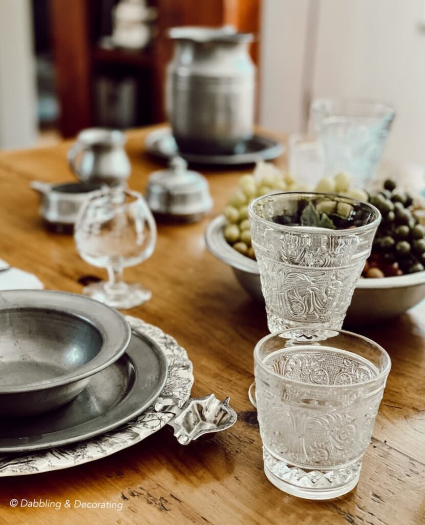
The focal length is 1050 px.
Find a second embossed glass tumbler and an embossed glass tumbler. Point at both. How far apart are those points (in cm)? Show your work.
Second embossed glass tumbler: at (310, 256), depth ≈ 74.6 cm
Embossed glass tumbler: at (317, 409), depth ≈ 65.2 cm
Gap across the image ≈ 9.6 cm
Depth gap = 74.6 - 65.2 = 9.4 cm
Distance = √(gap across the image² + depth gap²) = √(9.6² + 9.4²) = 13.4 cm
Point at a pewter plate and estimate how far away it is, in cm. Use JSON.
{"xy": [248, 156], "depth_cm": 144.6}
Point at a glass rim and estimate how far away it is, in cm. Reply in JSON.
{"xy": [319, 386], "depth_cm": 64.2}
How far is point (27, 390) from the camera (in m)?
0.671
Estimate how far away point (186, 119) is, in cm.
140.6
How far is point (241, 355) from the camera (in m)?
0.848
